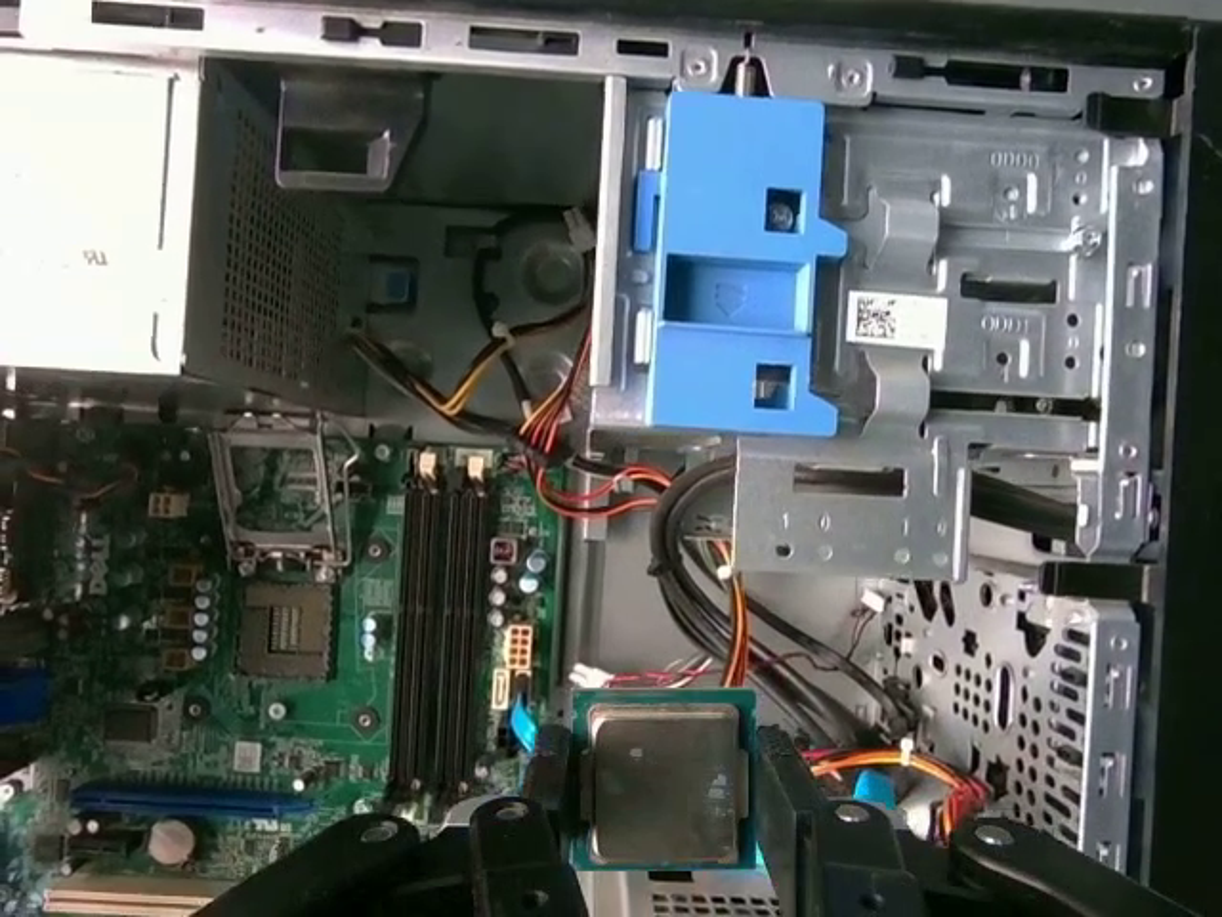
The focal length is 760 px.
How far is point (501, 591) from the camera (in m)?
0.323
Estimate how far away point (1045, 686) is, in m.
0.221
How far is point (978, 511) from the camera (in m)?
0.208
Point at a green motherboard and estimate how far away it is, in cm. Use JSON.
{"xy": [239, 702], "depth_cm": 33.0}
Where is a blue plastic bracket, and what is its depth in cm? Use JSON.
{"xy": [745, 237], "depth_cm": 18.2}
